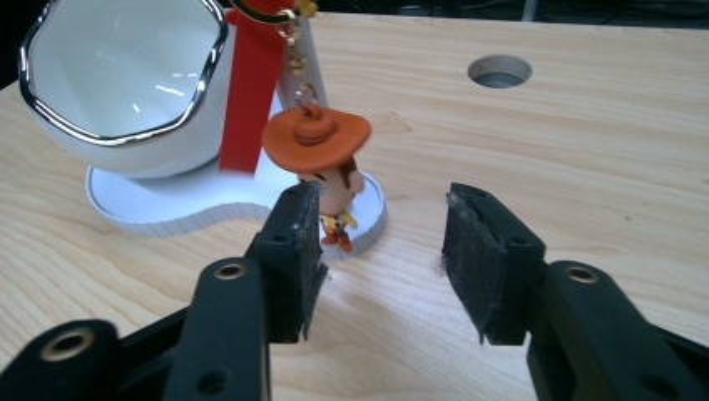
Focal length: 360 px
Question: Where in the image can you see the red strap? If something is missing from the image, reply absent.
Answer: (249, 92)

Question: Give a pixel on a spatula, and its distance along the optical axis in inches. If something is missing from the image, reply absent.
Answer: absent

Question: depth check: the point at (331, 189) vs the point at (19, 375), which is farther
Answer in a sentence.
Answer: The farther one is the point at (331, 189).

